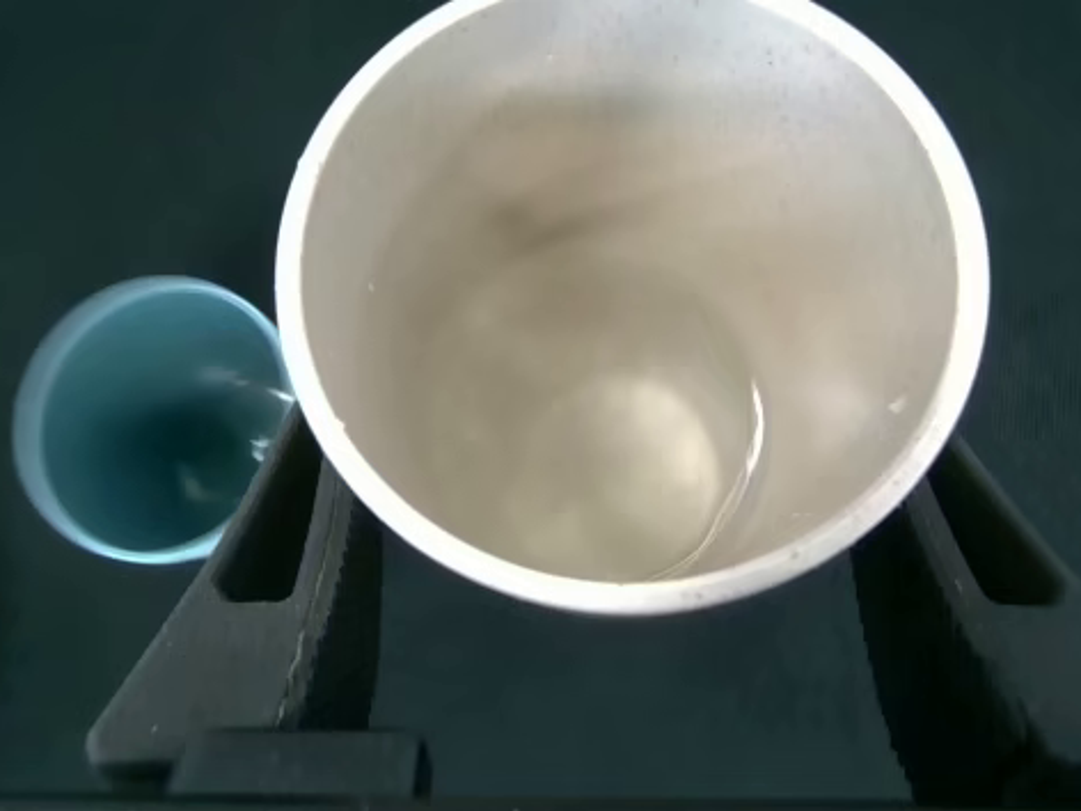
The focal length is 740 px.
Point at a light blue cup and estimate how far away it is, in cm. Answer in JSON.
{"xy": [152, 399], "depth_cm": 22.6}
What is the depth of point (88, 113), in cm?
31.1
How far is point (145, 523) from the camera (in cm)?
21.8
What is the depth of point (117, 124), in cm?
31.0
